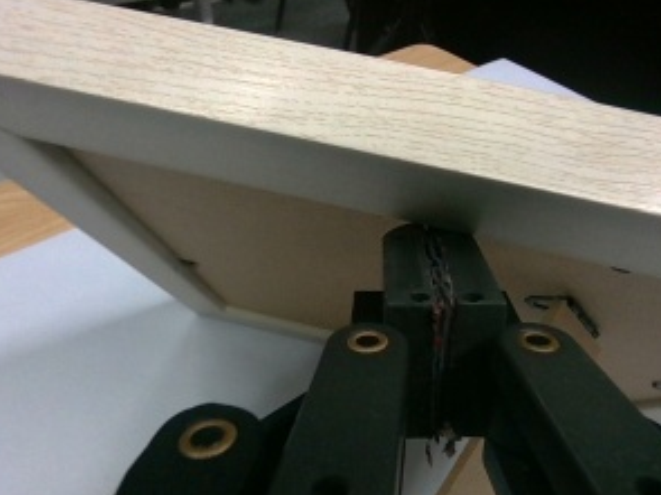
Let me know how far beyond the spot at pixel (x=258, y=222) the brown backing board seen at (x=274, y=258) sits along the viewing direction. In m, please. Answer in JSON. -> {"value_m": 0.025}
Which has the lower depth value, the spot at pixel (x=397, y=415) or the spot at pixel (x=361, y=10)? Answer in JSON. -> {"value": "spot at pixel (x=397, y=415)"}
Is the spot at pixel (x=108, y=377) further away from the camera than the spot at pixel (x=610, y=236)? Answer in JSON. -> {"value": true}
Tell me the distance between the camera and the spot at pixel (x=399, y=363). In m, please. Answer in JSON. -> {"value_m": 0.066}
